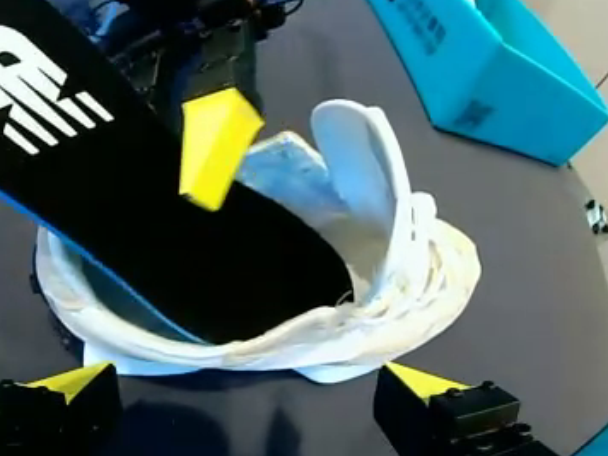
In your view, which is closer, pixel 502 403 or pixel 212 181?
pixel 502 403

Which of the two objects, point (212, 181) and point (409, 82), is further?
point (409, 82)

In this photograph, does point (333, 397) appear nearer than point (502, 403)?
No

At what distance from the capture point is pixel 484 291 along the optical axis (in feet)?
1.024

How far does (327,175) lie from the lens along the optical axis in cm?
17.4

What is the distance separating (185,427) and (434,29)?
48.3 cm

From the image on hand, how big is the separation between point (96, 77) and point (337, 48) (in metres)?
0.399

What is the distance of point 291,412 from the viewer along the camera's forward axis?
0.214 meters

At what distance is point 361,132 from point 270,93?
235 mm

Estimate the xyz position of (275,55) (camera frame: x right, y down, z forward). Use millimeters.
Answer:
(-27, -196, 376)

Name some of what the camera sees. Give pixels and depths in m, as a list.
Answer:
- insole (105, 183): 0.091 m

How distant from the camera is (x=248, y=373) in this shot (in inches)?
8.56

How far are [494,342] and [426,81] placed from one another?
1.019 ft

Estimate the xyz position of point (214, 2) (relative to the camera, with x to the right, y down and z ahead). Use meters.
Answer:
(-0.035, -0.098, 0.130)

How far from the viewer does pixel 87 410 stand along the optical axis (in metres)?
0.071

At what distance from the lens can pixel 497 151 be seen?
0.431m

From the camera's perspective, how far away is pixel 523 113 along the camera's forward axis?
0.376 m

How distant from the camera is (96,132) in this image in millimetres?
86
